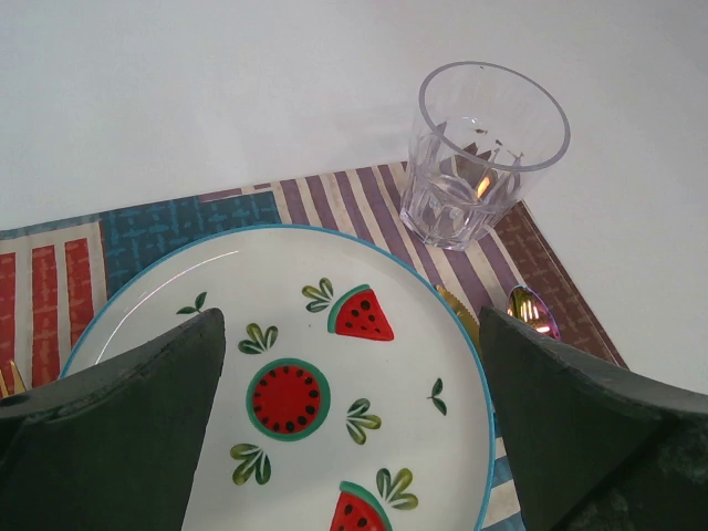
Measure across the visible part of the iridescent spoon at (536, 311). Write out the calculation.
Real span ≈ 3.3 cm
Opposite edges: (509, 296), (555, 322)
Span in the image = sqrt((555 - 509)^2 + (322 - 296)^2) = 53 px
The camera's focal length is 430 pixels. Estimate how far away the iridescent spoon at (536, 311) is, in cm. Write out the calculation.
Depth = focal length * real span / span in the image = 430 * 3.3 / 53 = 26.8 cm
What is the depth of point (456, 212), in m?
0.252
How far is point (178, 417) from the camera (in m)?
0.110
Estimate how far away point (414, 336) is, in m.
0.244
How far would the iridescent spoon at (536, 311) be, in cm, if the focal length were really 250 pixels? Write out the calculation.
Depth = focal length * real span / span in the image = 250 * 3.3 / 53 = 15.6 cm
